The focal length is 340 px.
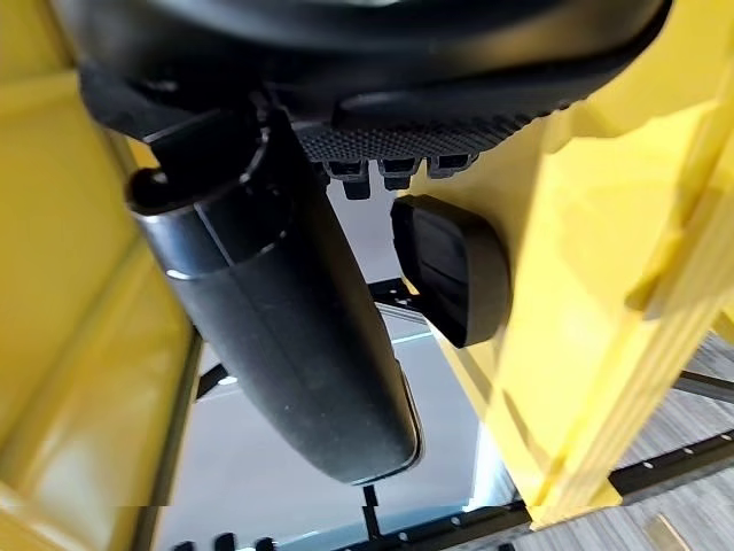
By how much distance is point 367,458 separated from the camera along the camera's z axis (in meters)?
0.079

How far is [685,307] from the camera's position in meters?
0.149

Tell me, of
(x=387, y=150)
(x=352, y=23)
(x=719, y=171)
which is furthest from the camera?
(x=719, y=171)

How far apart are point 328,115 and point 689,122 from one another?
0.133 meters

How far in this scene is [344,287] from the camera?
2.41 inches

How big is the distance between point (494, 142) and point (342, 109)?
0.128 ft

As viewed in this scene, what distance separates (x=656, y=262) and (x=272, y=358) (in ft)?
0.517

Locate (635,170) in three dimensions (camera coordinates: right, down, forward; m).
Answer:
(0.108, -0.047, 0.138)

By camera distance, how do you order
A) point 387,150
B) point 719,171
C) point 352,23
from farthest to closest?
point 719,171
point 387,150
point 352,23

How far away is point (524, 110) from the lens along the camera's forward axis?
61 millimetres

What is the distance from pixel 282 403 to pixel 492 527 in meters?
0.575

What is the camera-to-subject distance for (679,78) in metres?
0.116

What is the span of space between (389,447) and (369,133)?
0.225 feet

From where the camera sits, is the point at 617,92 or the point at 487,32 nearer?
the point at 487,32

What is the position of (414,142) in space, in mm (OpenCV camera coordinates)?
(10, -31, 74)

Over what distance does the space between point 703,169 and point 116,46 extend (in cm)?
16.8

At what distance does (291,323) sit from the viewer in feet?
0.188

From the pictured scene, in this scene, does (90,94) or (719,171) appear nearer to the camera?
(90,94)

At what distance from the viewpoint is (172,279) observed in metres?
0.054

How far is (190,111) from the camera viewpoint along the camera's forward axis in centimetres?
4.9

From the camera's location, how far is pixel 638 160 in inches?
5.37

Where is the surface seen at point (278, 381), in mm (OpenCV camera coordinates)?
(-16, 17, 63)
